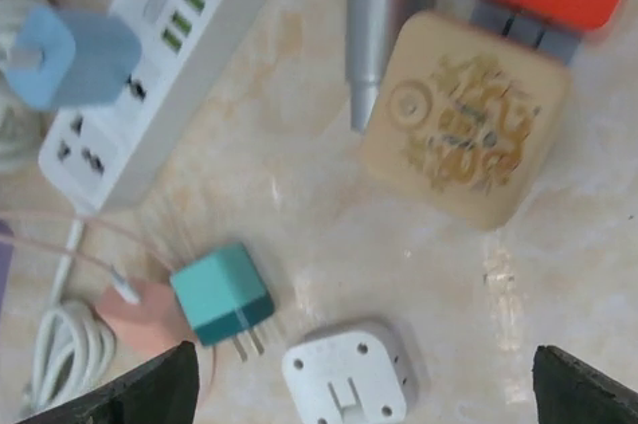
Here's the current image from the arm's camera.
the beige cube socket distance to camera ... 18.2 centimetres
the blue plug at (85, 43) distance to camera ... 24.6 centimetres
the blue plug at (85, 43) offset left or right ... left: 12.2 centimetres
